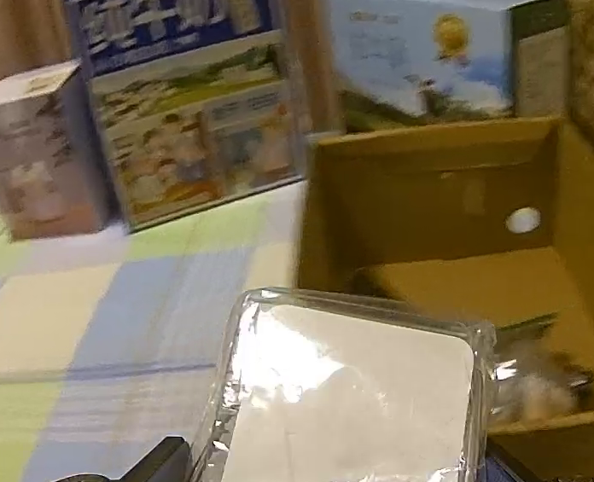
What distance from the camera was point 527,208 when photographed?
534 mm

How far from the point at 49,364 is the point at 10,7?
1.413 meters

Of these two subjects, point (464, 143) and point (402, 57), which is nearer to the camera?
point (464, 143)

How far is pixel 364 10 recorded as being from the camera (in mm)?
705

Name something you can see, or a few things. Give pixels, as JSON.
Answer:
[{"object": "clear-wrapped square white pack", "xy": [352, 415]}]

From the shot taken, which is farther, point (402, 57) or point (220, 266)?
point (402, 57)

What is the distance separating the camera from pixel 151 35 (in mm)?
613

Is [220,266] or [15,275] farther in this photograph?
[15,275]

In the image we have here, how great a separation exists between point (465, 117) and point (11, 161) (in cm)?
50.2

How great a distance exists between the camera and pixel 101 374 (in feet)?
1.656

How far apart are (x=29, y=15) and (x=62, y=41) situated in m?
0.159

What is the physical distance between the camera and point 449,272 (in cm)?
54.4

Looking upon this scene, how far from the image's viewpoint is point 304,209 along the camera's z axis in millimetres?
423

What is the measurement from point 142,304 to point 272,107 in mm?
260

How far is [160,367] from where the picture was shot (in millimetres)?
501

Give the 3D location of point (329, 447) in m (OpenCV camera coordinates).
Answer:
(0.007, 0.042, 0.126)

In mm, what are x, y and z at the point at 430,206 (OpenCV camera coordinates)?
(112, -30, 534)

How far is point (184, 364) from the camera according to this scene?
1.637ft
